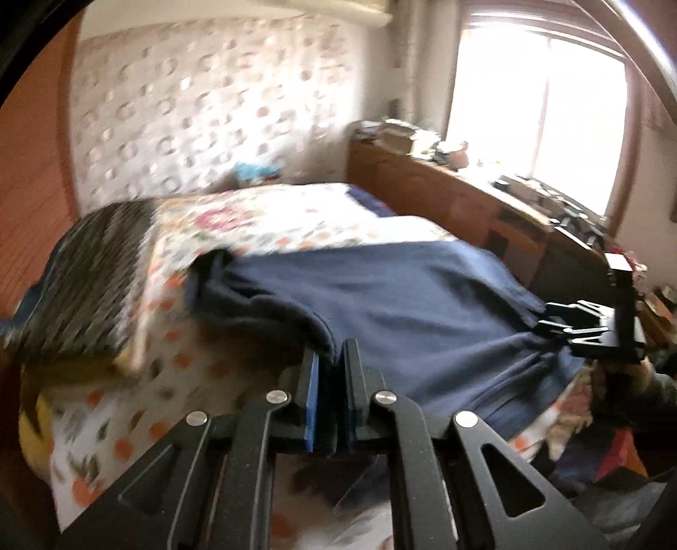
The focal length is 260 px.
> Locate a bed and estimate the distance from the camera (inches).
(296, 229), 18 in
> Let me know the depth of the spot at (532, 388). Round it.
Its depth is about 7 in.
